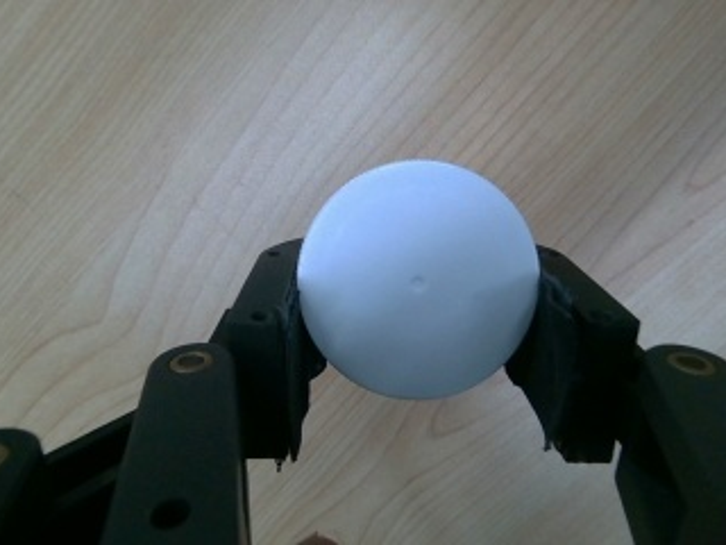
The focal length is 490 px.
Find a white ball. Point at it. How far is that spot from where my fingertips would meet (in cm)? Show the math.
Where the fingertips would meet: at (403, 300), depth ≈ 11.2 cm
White ball: at (418, 294), depth ≈ 8.7 cm
Forward = object depth − fingertip depth = 8.7 − 11.2 = -2.5 cm
Right of the fingertips ≈ 0.0 cm
Down from the fingertips ≈ -0.3 cm
Total distance = √(forward² + right² + down²) = √((-2.5)² + 0.0² + (-0.3)²) = 2.5 cm
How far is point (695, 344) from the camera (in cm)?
16.3
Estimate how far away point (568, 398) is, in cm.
7.7
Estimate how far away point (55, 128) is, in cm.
17.0
